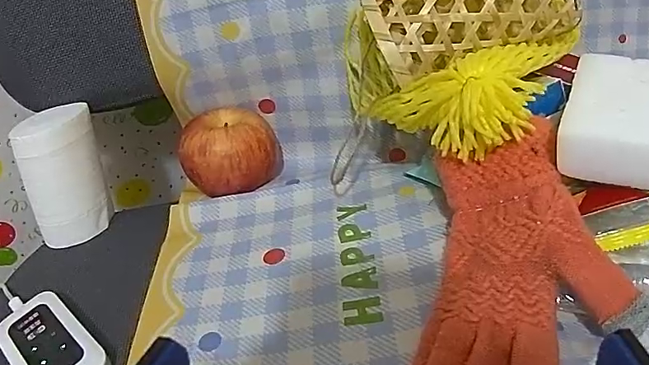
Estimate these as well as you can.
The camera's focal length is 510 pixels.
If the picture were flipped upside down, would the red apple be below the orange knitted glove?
yes

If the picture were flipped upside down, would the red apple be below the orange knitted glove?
yes

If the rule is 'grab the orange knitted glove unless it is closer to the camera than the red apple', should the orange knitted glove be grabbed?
no

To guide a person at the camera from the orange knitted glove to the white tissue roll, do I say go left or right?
left

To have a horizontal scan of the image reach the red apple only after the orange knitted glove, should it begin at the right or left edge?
right

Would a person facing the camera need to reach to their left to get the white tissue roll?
no

